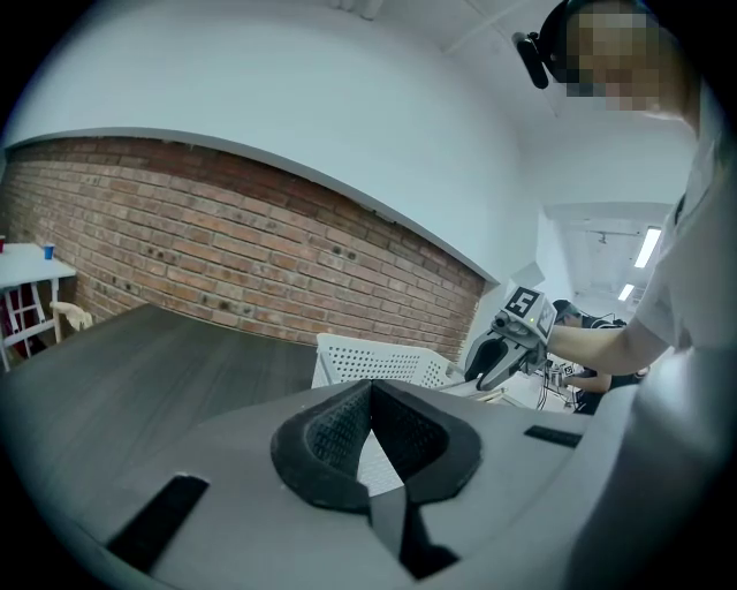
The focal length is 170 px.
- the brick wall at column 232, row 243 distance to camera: 55.5 cm
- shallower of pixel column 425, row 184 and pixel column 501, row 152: Pixel column 425, row 184
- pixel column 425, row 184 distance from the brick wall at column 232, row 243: 86.8 cm
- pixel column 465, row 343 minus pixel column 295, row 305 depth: 53.7 cm
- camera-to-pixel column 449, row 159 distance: 74.8 cm
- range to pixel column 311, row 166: 51.5 cm
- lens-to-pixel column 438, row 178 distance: 73.7 cm
